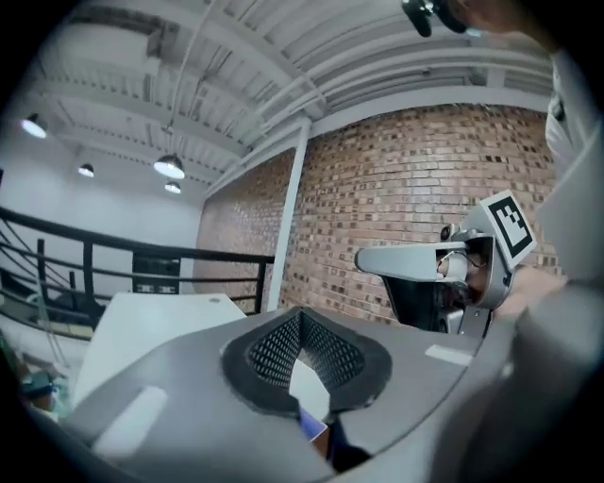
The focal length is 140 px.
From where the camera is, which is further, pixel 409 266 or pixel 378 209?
pixel 378 209

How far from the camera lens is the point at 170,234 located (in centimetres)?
416.1

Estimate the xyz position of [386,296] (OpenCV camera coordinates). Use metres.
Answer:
(0.530, 0.363, 0.796)

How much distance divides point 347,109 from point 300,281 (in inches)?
72.94

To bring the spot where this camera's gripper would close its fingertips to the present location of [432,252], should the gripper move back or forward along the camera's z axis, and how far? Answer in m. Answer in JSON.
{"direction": "back", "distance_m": 0.019}

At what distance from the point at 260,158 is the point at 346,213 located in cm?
201.9

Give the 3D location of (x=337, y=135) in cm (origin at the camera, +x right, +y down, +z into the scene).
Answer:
(34.7, -104.9, 122.9)

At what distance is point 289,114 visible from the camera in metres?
1.33

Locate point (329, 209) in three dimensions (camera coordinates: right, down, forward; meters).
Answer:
(0.227, -0.251, 1.175)

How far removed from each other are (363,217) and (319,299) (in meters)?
0.73

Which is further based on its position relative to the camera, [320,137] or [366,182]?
[320,137]

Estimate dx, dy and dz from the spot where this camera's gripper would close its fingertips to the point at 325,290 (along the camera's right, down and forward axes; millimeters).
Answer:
(168, 347, 978)

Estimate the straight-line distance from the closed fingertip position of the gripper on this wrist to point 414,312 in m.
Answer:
0.11

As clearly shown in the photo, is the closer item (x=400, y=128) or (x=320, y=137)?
(x=400, y=128)

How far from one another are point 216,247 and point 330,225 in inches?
114.59

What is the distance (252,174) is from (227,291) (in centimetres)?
210.9

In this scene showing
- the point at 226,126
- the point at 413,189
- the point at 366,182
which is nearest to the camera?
the point at 413,189

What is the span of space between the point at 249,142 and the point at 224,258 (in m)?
2.61

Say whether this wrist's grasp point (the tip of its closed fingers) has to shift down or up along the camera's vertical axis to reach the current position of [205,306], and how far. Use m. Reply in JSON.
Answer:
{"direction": "down", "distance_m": 0.274}

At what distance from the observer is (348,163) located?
1110 mm

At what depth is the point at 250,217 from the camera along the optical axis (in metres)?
2.08

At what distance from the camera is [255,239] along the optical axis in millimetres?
1880

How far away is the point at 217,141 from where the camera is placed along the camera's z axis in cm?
213.9

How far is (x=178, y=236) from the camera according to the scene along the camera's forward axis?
14.453 feet

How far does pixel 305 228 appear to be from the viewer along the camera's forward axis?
131.8cm

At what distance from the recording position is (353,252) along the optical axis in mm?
989

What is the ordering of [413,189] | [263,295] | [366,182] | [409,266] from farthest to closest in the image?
1. [263,295]
2. [366,182]
3. [413,189]
4. [409,266]
